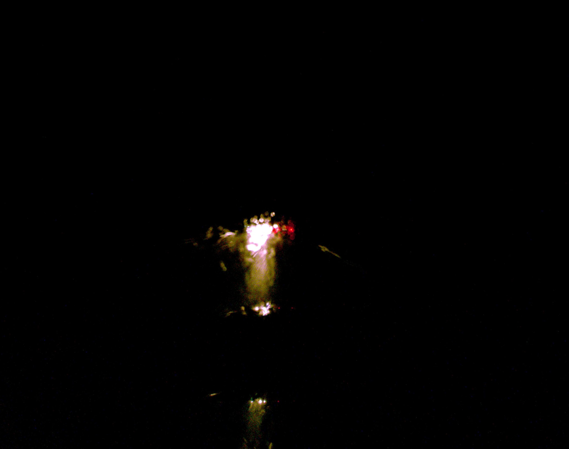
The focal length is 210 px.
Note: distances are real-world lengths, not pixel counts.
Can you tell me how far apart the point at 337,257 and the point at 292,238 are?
14.2 metres

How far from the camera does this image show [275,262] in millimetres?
8463

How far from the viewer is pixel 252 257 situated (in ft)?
32.4

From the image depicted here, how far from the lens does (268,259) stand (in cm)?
919

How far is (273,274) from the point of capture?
6.62m

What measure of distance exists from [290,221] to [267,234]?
10.1 meters

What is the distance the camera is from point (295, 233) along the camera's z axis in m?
23.5

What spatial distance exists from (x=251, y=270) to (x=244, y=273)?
1.20ft

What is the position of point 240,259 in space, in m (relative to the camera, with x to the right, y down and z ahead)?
(-2.09, 1.58, 9.36)

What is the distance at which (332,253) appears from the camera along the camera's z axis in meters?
9.92

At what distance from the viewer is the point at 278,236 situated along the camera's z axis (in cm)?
2337

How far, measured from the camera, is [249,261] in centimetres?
869

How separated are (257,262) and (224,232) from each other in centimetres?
3371

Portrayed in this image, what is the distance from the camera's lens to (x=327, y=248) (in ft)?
39.9

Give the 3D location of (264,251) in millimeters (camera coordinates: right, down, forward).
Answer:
(-1374, 1576, 12143)

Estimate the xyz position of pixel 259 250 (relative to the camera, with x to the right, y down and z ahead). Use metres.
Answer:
(-1.69, 1.56, 12.42)
